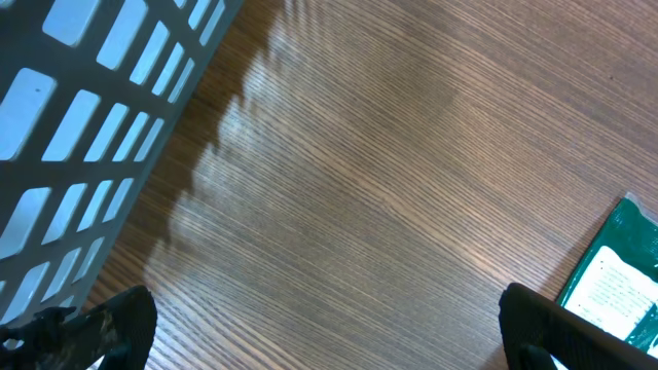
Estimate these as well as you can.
you're the gripper. is the green package near x=609, y=294 less than 200 mm from your fingertips? Answer in JSON.

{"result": false}

